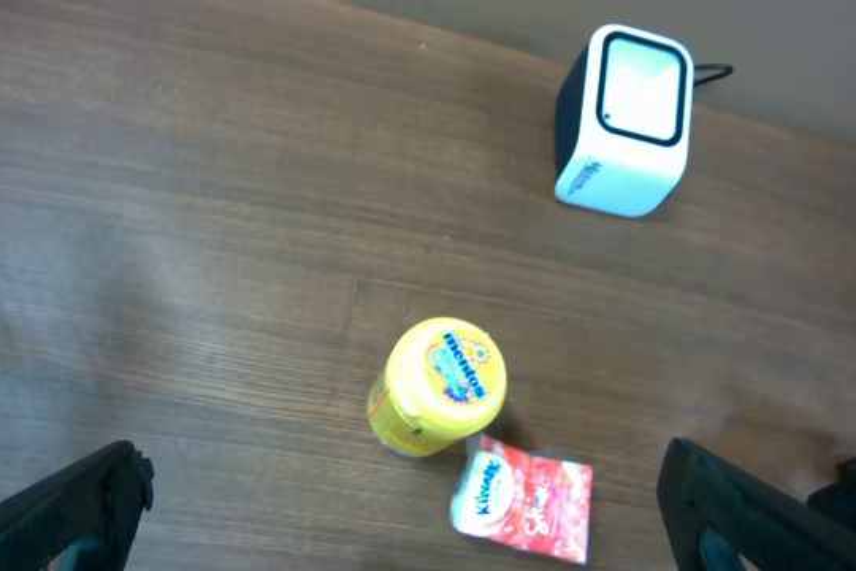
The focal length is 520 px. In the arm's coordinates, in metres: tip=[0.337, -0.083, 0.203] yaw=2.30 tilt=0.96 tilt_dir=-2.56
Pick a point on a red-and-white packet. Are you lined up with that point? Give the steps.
Red-and-white packet: at (520, 500)
Where the gripper would land if lowered vertically: (318, 525)
Offset right in the picture ≈ 0.106 m
Offset up in the picture ≈ 0.012 m
Picture right, in the arm's axes = (cos(yaw), sin(yaw)) = (cos(2.30), sin(2.30)) = (-0.666, 0.746)
Picture up, in the arm's axes = (-sin(yaw), cos(yaw)) = (-0.746, -0.666)
Move = offset right × picture right + offset up × picture up = 0.106 × (-0.666, 0.746) + 0.012 × (-0.746, -0.666) = (-0.080, 0.071) m
Target = tip + move = (0.337, -0.083) + (-0.080, 0.071) = (0.257, -0.012) m
Length of the move = √((-0.080)² + 0.071²) = 0.107 m
Lined up (within 0.02 m)? 0.107 ≥ 0.02, so no
